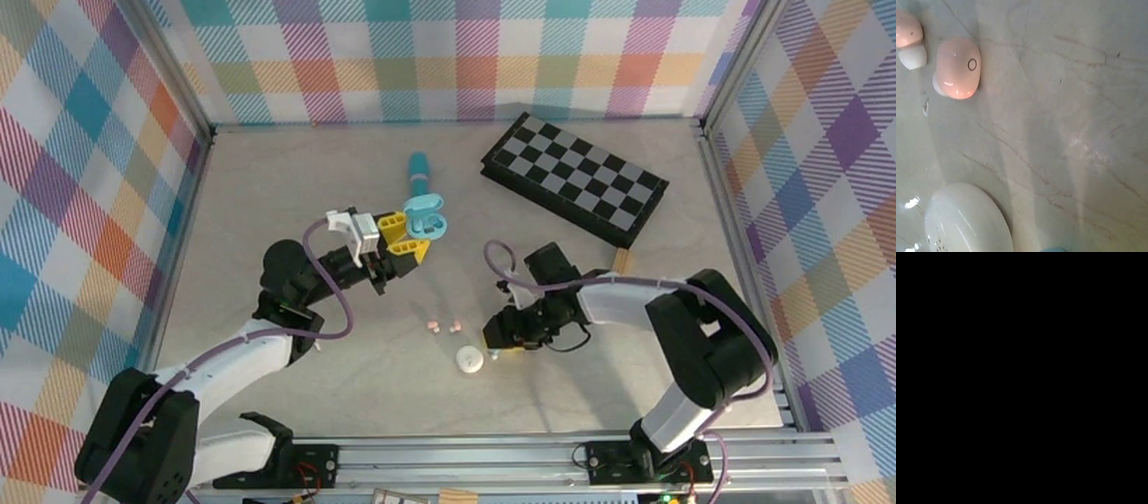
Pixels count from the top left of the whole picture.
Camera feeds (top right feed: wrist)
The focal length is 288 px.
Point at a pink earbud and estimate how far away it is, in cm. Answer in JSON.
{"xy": [957, 69], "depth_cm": 9.9}
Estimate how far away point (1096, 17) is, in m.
0.071
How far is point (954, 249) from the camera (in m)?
0.113
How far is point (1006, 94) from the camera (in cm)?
10.1
